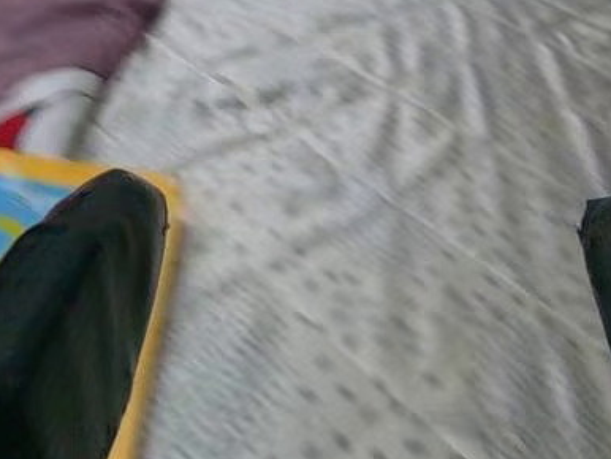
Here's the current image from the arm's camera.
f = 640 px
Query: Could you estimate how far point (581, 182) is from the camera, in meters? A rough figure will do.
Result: Approx. 0.42 meters.
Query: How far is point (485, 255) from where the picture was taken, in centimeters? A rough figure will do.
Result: Approx. 36 centimeters.
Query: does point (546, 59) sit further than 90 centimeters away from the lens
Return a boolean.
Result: False
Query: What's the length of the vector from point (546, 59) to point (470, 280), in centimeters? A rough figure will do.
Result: Approx. 30 centimeters.
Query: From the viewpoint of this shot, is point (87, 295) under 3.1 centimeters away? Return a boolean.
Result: False
